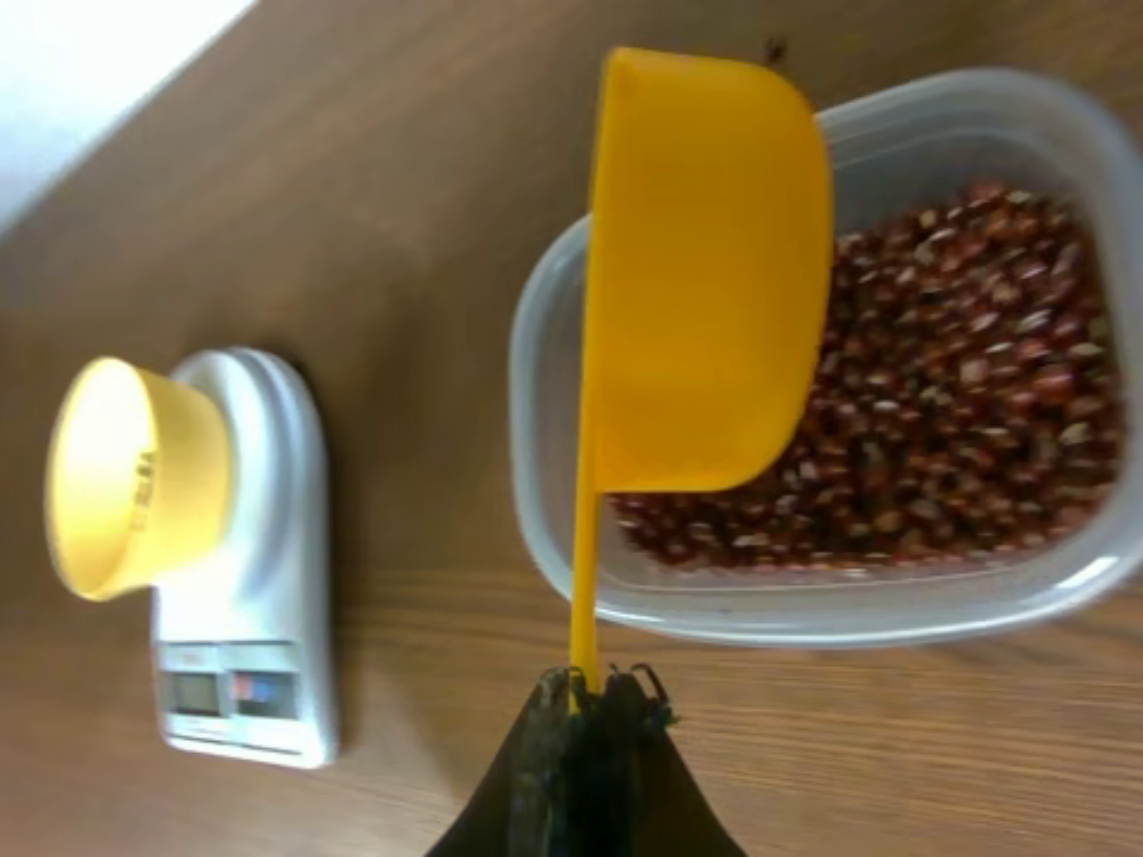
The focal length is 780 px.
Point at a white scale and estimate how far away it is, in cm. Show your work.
Location: (241, 605)
Opposite edges: (230, 351), (248, 757)
Size in pixels = √((248 - 230)² + (757 - 351)²) = 406 px
Physical size ≈ 21.5 cm
Depth = focal length · physical size / size in pixels = 780 · 21.5 / 406 = 41.3 cm
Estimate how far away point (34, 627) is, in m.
0.643
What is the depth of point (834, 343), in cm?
20.7
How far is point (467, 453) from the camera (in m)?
0.348
